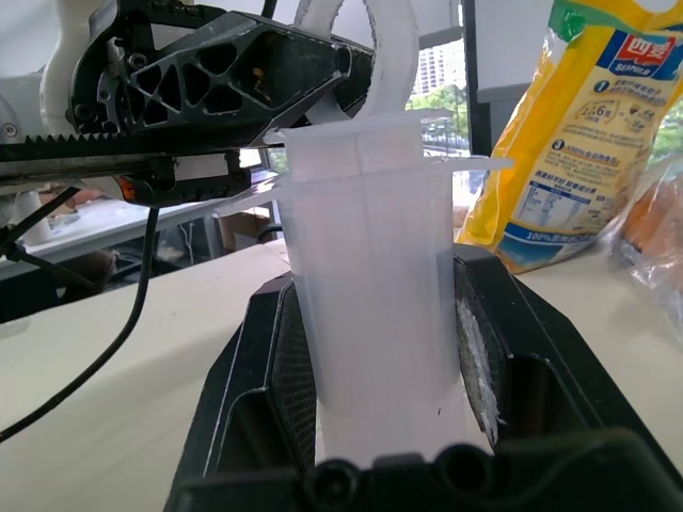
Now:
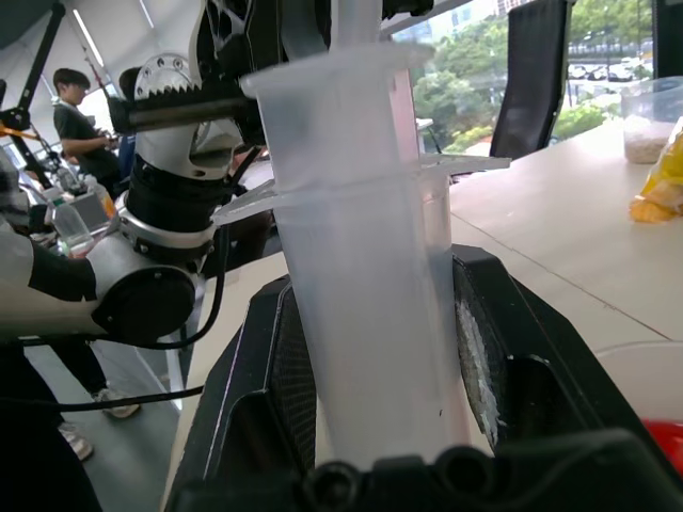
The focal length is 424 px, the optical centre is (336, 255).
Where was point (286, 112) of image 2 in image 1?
moved
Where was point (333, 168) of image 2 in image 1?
moved
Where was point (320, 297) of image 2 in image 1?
moved
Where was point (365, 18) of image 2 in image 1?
moved
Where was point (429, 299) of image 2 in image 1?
moved
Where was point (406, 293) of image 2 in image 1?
moved
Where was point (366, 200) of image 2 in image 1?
moved
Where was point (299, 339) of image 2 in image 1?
on the gripper
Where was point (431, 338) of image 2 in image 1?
moved
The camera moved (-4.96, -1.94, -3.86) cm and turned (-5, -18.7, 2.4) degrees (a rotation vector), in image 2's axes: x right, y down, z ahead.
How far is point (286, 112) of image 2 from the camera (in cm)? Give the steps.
Match in image 1: it moved, so can't triangulate
Depth by eye: about 7.2 cm
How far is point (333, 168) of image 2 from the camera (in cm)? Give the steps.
Match in image 1: it moved, so can't triangulate
Depth by eye: about 7.3 cm
